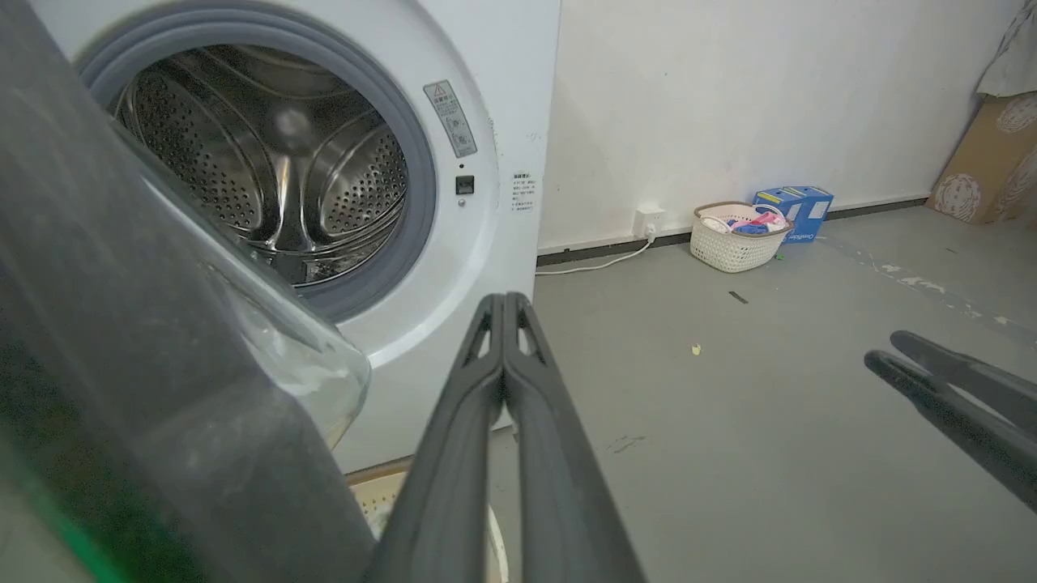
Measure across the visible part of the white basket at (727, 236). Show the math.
Physical span ≈ 28.3 cm
Opposite edges: (692, 233), (781, 242)
Span in pixels = √((781 - 692)² + (242 - 233)²) = 89 px
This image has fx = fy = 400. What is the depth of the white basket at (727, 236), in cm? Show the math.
Distance = focal length · physical span / span in pixels = 400 · 28.3 / 89 = 127.2 cm
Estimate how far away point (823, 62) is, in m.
1.237
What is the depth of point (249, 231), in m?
0.720
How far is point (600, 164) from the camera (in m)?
1.126
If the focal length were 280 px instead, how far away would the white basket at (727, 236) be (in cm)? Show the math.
Distance = focal length · physical span / span in pixels = 280 · 28.3 / 89 = 89.0 cm
